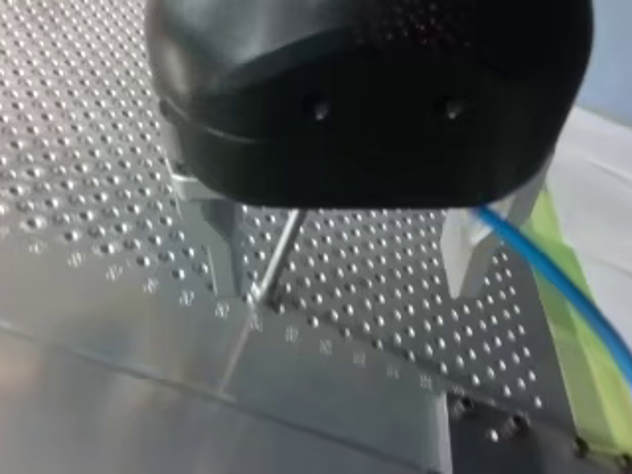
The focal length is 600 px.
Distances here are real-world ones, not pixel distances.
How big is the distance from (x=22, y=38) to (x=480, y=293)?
1.287ft

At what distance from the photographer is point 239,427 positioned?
269mm

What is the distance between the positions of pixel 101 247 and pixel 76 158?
0.265 ft

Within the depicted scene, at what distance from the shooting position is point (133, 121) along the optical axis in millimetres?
430

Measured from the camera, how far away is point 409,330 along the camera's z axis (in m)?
0.363

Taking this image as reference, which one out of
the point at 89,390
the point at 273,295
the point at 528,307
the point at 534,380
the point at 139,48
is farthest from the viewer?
the point at 139,48

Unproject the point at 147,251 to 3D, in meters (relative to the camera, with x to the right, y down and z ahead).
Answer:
(-0.095, 0.008, 0.334)

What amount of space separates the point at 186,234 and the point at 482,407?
0.196 meters

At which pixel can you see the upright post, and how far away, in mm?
[275, 261], 326 mm

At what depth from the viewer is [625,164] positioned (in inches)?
30.63

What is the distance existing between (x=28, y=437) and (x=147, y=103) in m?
0.288

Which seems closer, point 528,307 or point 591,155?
point 528,307

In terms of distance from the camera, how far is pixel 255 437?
0.268m

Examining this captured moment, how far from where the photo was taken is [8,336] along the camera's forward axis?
0.262 metres

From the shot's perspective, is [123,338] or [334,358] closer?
[123,338]

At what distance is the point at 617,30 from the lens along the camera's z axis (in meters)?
1.054

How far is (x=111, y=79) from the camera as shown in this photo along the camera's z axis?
1.520 ft

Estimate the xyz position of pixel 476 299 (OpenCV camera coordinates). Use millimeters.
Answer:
(110, 43, 413)
